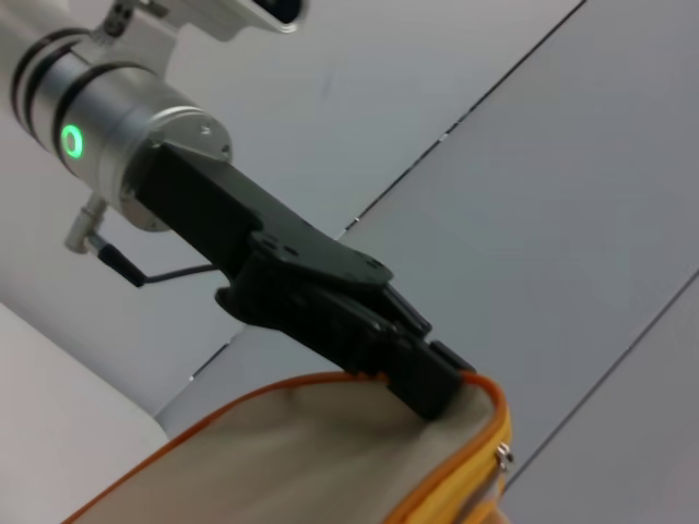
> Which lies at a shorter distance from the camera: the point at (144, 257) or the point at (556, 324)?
The point at (556, 324) is closer.
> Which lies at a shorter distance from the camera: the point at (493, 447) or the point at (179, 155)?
The point at (493, 447) is closer.
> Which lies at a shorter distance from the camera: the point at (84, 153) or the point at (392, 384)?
The point at (392, 384) is closer.
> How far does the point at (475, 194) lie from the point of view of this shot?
I'd say 826 mm.
